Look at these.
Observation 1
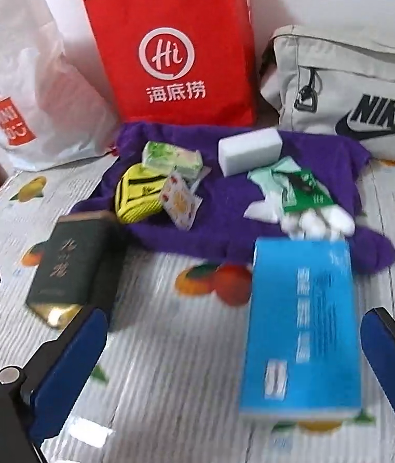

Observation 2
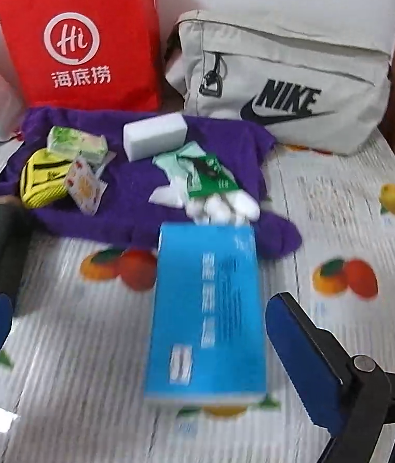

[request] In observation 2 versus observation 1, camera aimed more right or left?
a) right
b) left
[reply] a)
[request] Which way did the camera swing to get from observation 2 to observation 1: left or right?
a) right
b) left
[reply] b)
